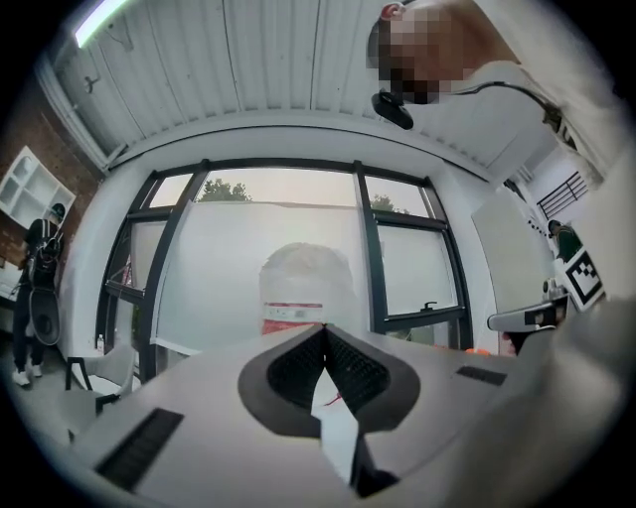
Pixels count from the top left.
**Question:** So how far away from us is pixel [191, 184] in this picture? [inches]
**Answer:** I'd say 44.0 in.

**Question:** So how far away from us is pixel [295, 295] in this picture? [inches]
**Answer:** I'd say 13.3 in.

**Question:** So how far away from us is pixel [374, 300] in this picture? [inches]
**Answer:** I'd say 36.3 in.

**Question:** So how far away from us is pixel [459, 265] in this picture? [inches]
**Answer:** I'd say 42.9 in.

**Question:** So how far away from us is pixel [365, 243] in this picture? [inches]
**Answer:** I'd say 43.0 in.

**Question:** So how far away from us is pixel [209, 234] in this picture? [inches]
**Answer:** I'd say 40.9 in.

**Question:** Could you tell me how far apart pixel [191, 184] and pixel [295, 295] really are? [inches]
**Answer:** Just about 64.7 in.

